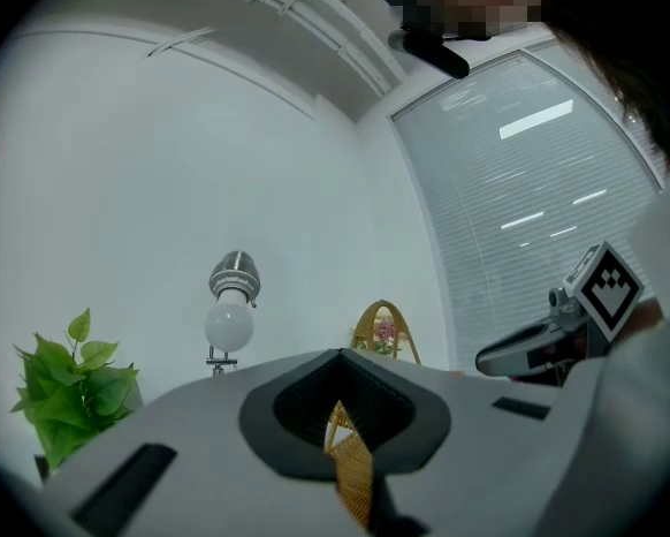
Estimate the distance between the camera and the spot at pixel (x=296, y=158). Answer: 64.2 cm.
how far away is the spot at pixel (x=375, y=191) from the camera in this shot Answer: 95.8 cm.
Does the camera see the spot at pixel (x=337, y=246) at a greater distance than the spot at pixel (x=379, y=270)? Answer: No.
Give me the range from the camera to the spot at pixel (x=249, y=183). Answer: 47.5 cm.
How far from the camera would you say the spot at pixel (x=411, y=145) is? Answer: 85.1 cm.
